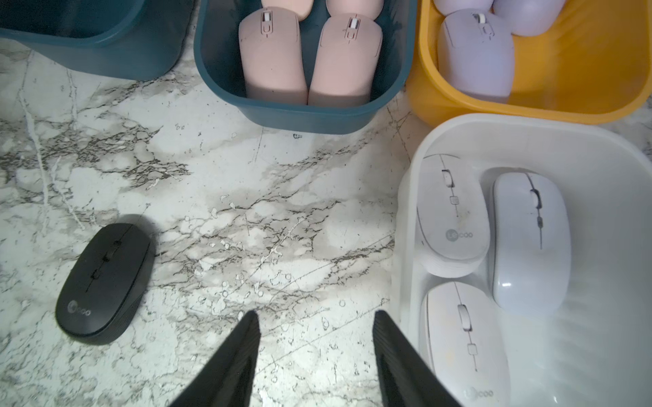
point (x=462, y=64) camera depth: 20 cm
point (x=58, y=338) camera depth: 21 cm
point (x=110, y=96) camera depth: 25 cm
point (x=293, y=355) camera depth: 20 cm
